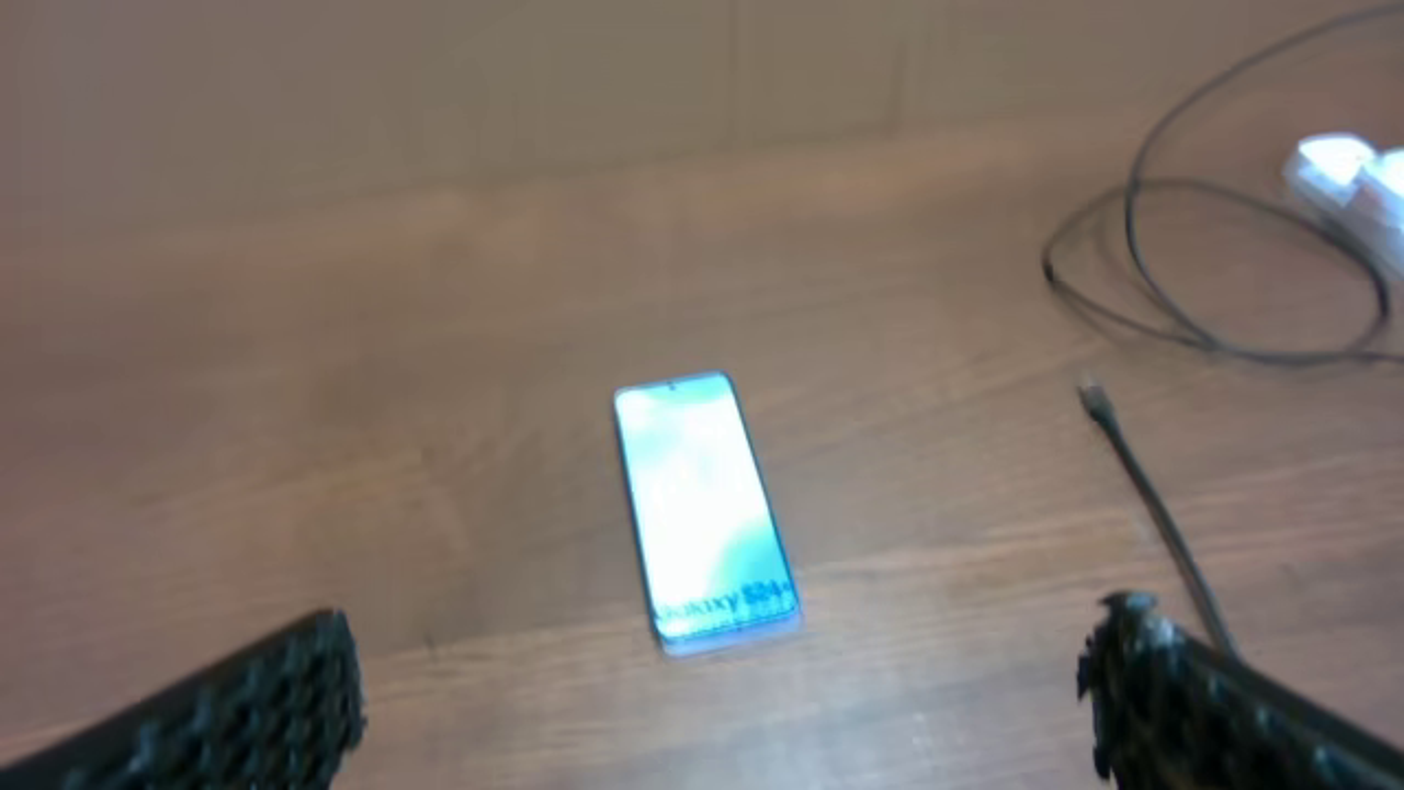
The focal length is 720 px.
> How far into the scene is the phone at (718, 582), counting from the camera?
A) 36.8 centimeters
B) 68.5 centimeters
A
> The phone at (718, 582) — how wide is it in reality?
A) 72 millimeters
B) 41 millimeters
A
